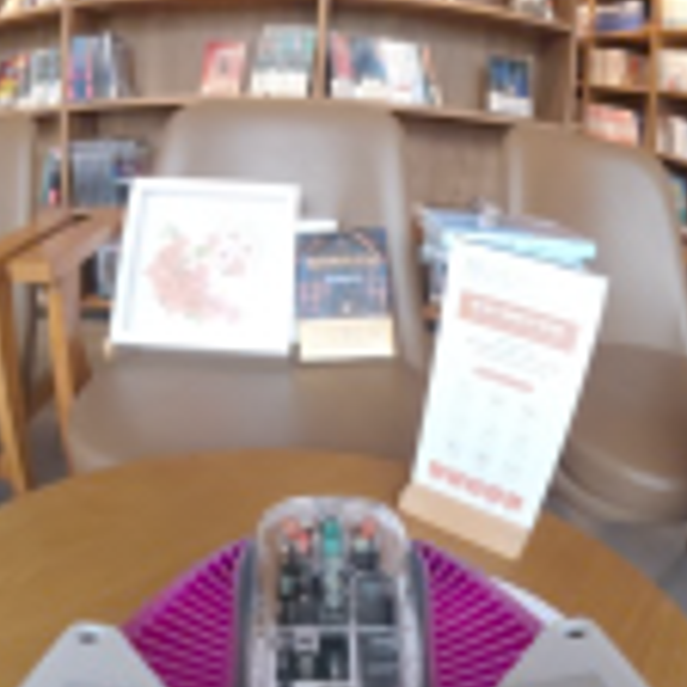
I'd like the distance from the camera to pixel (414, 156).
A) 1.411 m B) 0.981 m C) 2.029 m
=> C)
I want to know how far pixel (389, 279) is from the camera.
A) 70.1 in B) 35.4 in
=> B)
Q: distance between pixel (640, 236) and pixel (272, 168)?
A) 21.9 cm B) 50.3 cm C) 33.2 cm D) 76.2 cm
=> D)
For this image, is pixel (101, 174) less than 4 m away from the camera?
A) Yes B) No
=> A)
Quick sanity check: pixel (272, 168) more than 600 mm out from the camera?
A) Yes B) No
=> A)
